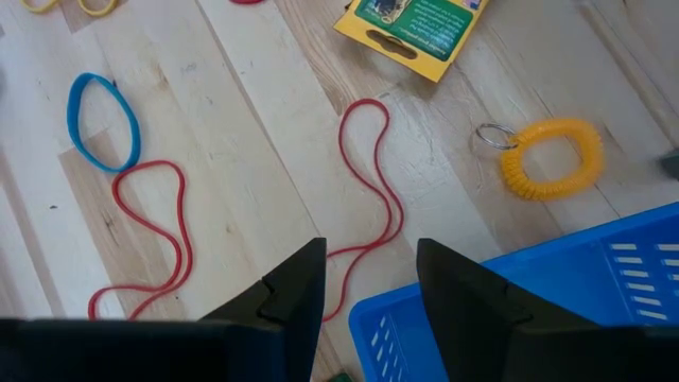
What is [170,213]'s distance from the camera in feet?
0.72

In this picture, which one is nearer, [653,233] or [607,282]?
[653,233]

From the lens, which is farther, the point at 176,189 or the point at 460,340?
the point at 176,189

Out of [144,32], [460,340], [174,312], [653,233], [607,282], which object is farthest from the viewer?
[144,32]

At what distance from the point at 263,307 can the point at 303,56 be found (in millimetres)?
191

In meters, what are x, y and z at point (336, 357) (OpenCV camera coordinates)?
(-0.002, 0.095, 0.200)

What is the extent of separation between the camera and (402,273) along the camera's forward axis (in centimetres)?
20.1

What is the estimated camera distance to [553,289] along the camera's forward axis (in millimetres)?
190

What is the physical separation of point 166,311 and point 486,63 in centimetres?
24.9

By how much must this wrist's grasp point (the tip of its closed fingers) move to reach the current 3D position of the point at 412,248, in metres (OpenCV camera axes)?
(0.031, 0.014, 0.093)

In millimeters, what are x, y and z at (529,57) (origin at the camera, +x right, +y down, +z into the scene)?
(114, -81, 206)

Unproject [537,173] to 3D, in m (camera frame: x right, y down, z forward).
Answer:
(0.114, -0.011, 0.199)

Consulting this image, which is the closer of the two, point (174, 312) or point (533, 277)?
point (533, 277)

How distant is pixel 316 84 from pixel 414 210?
0.10m

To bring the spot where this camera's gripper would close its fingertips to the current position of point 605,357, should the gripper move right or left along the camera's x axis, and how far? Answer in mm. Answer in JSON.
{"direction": "right", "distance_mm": 20}

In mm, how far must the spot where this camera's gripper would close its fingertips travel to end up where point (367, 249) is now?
96

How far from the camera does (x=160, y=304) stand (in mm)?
213

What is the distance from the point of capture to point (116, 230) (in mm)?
221

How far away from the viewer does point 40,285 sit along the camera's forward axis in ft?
0.73

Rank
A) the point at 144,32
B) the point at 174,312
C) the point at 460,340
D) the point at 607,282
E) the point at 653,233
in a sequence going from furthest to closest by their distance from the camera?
the point at 144,32 → the point at 174,312 → the point at 607,282 → the point at 653,233 → the point at 460,340

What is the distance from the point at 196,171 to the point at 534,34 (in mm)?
224

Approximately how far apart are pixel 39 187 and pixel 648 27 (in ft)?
1.29

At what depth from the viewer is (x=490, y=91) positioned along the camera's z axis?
0.21 metres

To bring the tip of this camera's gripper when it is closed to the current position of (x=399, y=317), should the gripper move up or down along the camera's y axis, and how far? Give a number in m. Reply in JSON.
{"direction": "down", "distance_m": 0.053}

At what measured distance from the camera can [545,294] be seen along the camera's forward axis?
0.19 meters

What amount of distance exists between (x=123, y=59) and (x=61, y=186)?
94mm

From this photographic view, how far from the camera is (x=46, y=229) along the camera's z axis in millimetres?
226
